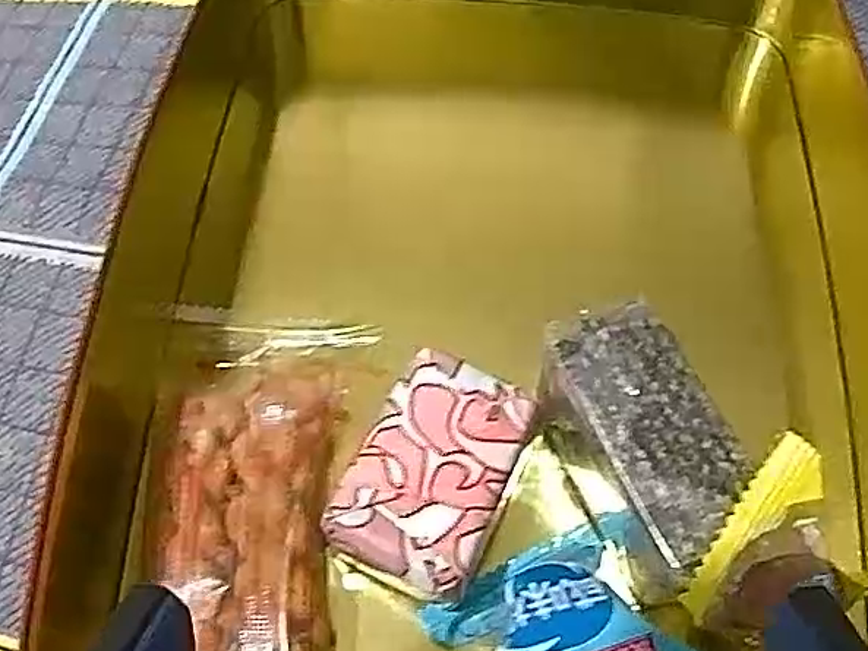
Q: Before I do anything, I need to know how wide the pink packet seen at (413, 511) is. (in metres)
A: 0.031 m
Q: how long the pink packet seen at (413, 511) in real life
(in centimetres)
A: 4.9 cm
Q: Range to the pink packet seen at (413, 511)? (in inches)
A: 7.1 in
